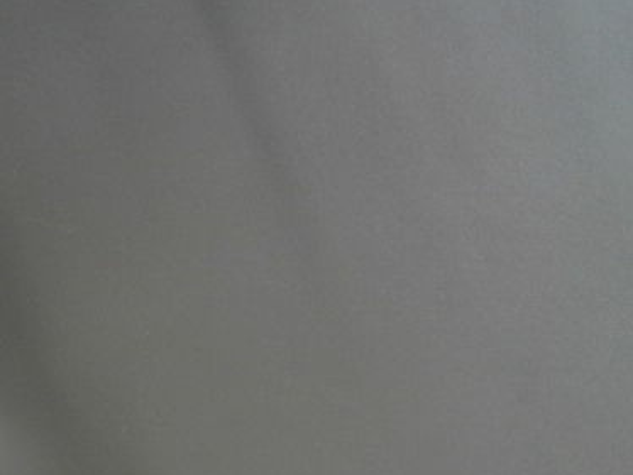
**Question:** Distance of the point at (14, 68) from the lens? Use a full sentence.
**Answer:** In this image, the depth of the point at (14, 68) is roughly 31.9cm.

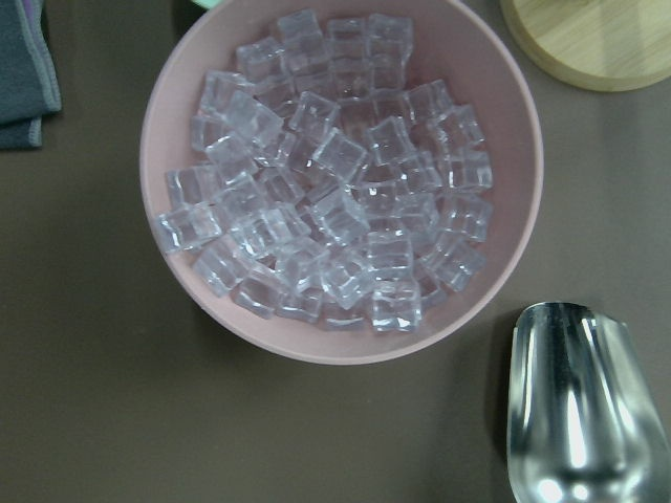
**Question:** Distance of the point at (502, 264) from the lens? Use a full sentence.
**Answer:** In this image, the depth of the point at (502, 264) is roughly 26.0cm.

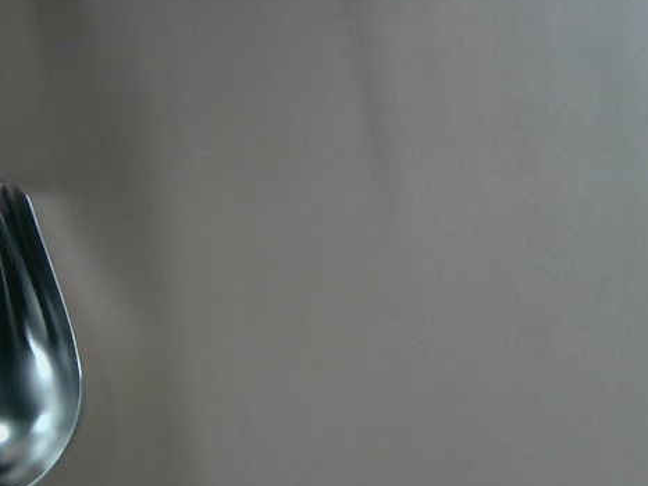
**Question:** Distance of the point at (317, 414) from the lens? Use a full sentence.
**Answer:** In this image, the depth of the point at (317, 414) is roughly 33.3cm.

